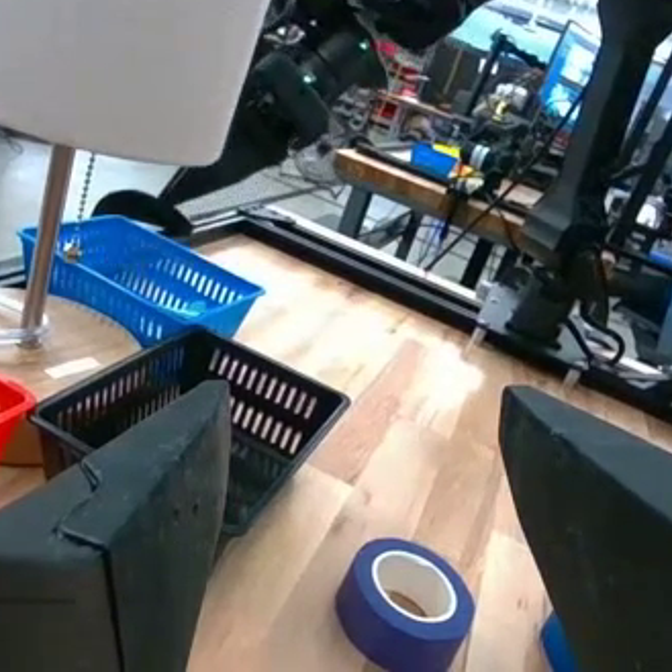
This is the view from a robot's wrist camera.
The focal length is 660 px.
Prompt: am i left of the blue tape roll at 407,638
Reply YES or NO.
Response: YES

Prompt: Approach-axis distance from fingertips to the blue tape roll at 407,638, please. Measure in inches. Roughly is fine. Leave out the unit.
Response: 5

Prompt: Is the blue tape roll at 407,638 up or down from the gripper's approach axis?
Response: down

